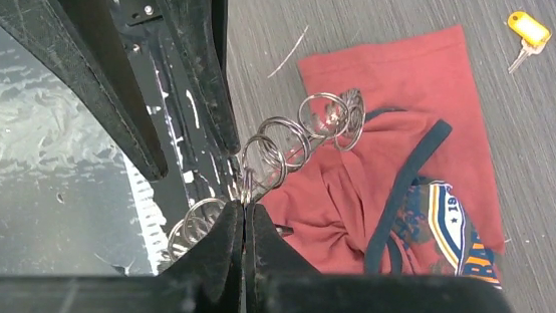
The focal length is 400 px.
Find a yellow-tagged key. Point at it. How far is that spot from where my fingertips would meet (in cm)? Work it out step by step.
Where the fingertips would meet: pixel (244, 208), depth ~ 14.9 cm
Yellow-tagged key: pixel (535, 35), depth ~ 43.9 cm
Ahead = object depth - fingertip depth = 43.9 - 14.9 = 29.0 cm
Right of the fingertips ~ 32.3 cm
Down from the fingertips ~ -15.9 cm
Total distance = sqrt(ahead**2 + right**2 + down**2) = sqrt(29.0**2 + 32.3**2 + (-15.9)**2) = 46.2 cm
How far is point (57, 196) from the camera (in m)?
0.494
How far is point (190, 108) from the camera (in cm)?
48.4
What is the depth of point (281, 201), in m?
0.422
